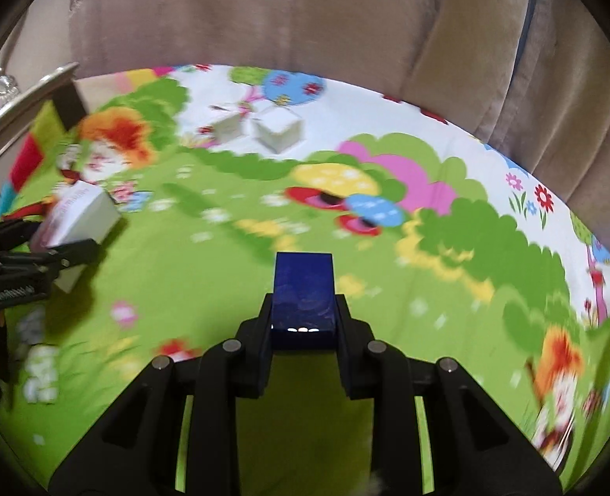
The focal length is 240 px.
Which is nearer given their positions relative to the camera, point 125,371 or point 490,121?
point 125,371

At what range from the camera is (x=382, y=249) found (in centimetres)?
18.7

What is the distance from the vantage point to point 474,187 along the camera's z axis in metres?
0.222

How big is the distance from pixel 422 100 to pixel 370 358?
12.10 inches

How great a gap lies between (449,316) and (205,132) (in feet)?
1.140

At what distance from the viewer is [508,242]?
0.630ft

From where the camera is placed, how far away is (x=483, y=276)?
0.568 feet

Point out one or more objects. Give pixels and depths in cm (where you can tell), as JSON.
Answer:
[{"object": "dark blue box", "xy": [304, 295], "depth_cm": 10.4}, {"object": "beige sofa", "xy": [302, 29]}]

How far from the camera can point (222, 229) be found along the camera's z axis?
0.609 feet

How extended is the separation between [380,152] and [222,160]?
0.597 ft

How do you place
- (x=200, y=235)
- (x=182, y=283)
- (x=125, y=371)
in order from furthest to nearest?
(x=200, y=235) → (x=182, y=283) → (x=125, y=371)

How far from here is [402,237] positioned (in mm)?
197

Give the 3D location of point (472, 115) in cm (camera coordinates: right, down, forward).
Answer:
(21.6, -16.7, 21.8)

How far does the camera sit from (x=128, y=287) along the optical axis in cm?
14.2

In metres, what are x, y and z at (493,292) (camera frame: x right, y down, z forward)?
(0.167, 0.042, 0.164)

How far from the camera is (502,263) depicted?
0.181m

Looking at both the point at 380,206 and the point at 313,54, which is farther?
the point at 313,54

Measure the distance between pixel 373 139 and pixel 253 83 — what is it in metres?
0.209
